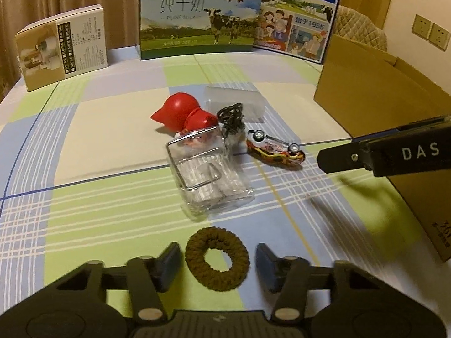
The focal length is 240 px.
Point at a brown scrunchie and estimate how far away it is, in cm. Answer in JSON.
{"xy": [212, 237], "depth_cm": 17.1}
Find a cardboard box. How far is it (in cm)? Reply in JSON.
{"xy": [370, 90], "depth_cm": 24.3}
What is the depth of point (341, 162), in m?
0.150
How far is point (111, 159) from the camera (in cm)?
22.7
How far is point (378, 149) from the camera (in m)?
0.105
